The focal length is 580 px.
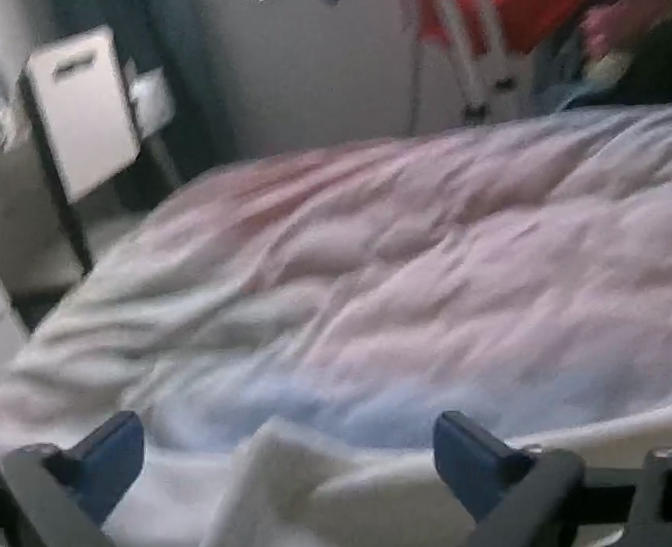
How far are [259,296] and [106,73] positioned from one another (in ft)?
3.809

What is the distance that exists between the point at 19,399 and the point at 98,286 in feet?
0.542

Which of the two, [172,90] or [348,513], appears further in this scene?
[172,90]

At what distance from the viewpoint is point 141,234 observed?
602 millimetres

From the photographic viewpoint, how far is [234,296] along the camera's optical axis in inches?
16.93

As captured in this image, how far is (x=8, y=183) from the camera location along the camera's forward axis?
1.183 m

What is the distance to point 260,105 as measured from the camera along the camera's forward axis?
1.794 m

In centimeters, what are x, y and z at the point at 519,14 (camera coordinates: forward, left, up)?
(109.7, -39.2, 54.1)

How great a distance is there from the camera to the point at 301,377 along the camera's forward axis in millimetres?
338

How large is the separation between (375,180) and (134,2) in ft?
5.034

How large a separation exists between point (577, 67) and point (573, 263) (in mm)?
1061

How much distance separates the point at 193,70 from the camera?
1.737 meters

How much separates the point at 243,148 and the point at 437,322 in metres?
1.644

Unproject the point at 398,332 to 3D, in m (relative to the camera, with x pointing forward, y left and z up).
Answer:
(0.352, -0.038, -0.035)

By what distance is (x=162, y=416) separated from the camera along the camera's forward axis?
1.068 feet

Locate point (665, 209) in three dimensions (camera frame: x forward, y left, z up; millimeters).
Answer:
(365, -235, 46)

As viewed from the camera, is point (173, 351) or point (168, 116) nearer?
point (173, 351)

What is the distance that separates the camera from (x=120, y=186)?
73.26 inches

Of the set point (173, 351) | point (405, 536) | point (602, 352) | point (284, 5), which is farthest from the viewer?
point (284, 5)

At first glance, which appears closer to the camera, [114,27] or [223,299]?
[223,299]

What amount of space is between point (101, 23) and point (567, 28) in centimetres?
141.7

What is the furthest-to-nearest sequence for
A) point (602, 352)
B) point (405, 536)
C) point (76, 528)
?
point (602, 352), point (405, 536), point (76, 528)

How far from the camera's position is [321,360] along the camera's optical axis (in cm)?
34.9
